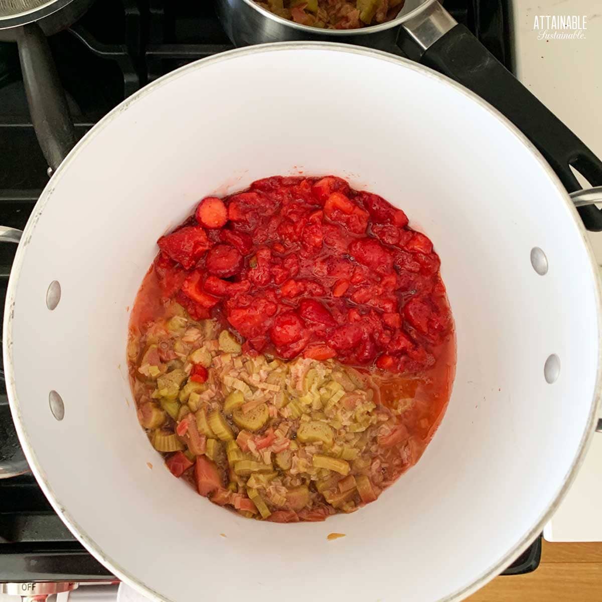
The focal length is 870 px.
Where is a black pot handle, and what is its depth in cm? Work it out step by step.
Position in the image: (45, 95)
Endpoints: (27, 24), (59, 163)
Size in the image = √((59 − 27)² + (163 − 24)²) = 143 px
Real size ≈ 9.1 cm
Depth = focal length × real size ÷ size in the image = 870 × 9.1 ÷ 143 = 55.4 cm
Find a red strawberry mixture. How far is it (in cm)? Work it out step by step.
Position in the image: (310, 274)
Endpoints: (163, 236), (448, 308)
Size in the image = √((448 − 163)² + (308 − 236)²) = 294 px
Real size ≈ 21.1 cm
Depth = focal length × real size ÷ size in the image = 870 × 21.1 ÷ 294 = 62.4 cm
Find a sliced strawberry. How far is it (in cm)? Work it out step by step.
Position in the image: (185, 245)
Endpoints: (160, 249), (208, 242)
Size in the image = √((208 − 160)² + (249 − 242)²) = 49 px
Real size ≈ 3.5 cm
Depth = focal length × real size ÷ size in the image = 870 × 3.5 ÷ 49 = 62.1 cm
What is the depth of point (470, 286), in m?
0.617
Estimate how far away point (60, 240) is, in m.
0.521
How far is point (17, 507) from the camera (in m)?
0.609
